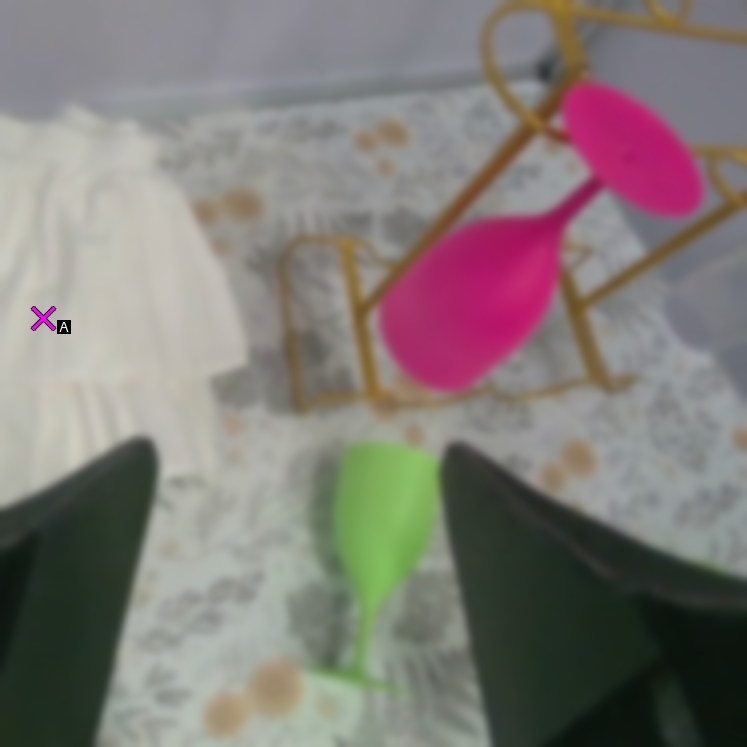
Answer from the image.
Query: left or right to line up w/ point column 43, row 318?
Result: Left
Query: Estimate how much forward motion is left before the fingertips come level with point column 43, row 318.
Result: 25.2 centimeters
